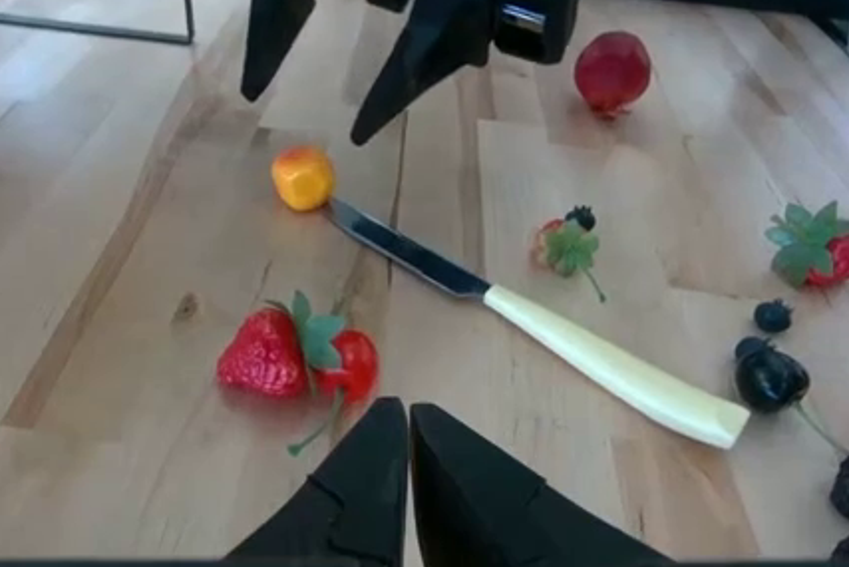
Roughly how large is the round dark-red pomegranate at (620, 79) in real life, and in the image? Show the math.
Actual size: about 4.9 cm
Endpoints: (586, 45), (639, 99)
Size in the image = sqrt((639 - 586)^2 + (99 - 45)^2) = 76 px
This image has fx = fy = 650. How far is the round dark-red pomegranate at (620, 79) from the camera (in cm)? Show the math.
Distance = focal length * actual size / size in the image = 650 * 4.9 / 76 = 41.9 cm
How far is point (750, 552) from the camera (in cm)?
21.1
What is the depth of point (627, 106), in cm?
43.4
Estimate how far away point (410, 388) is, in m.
0.249
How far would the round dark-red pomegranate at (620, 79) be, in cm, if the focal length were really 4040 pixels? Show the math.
Distance = focal length * actual size / size in the image = 4040 * 4.9 / 76 = 260.5 cm
